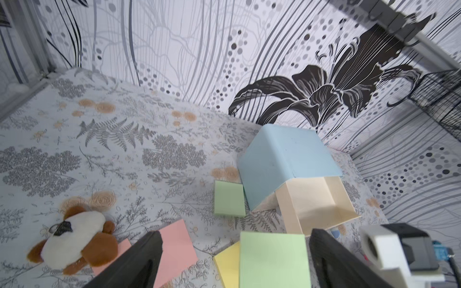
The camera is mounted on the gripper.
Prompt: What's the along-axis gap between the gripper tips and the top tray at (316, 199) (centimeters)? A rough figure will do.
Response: 20 cm

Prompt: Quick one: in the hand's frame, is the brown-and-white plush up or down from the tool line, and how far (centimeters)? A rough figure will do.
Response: down 13 cm

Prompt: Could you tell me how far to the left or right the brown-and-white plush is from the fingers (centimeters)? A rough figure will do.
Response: left 23 cm

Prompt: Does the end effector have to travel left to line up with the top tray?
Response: no

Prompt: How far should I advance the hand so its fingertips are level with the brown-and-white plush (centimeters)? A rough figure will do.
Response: 9 cm

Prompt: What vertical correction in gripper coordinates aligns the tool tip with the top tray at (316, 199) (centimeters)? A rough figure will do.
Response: down 17 cm

